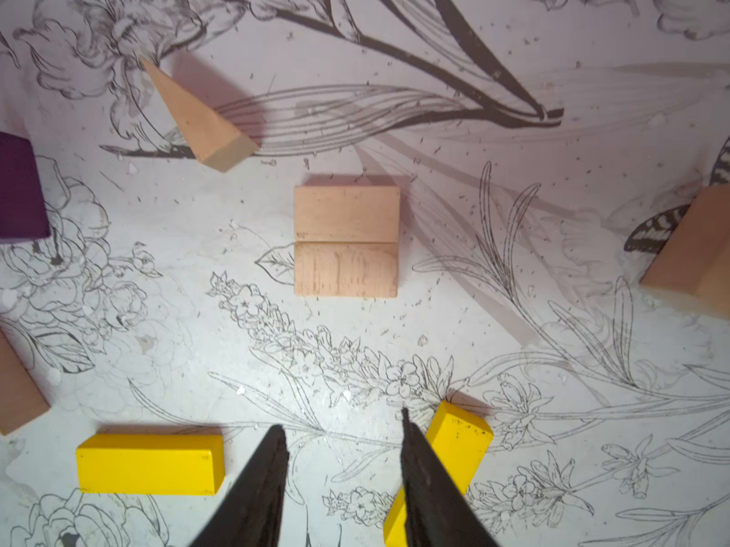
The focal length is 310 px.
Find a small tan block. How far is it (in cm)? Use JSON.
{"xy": [336, 268], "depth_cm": 17.6}
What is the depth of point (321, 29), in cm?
17.8
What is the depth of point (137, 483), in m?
0.196
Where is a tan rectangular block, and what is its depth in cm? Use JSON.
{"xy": [339, 213], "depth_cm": 17.3}
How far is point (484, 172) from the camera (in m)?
0.180
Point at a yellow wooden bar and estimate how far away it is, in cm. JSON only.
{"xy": [123, 464], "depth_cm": 19.6}
